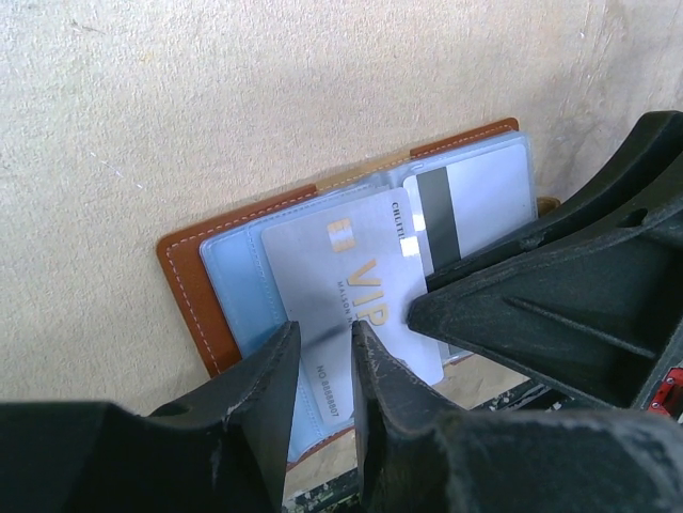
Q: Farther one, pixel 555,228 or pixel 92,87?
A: pixel 555,228
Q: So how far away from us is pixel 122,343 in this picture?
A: 0.134 m
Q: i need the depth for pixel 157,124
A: 0.126 m
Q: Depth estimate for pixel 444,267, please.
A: 0.169 m
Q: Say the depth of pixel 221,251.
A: 0.134 m
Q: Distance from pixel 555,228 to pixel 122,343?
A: 0.161 m
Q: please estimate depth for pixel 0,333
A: 0.119 m
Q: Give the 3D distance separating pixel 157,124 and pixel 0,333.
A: 0.076 m
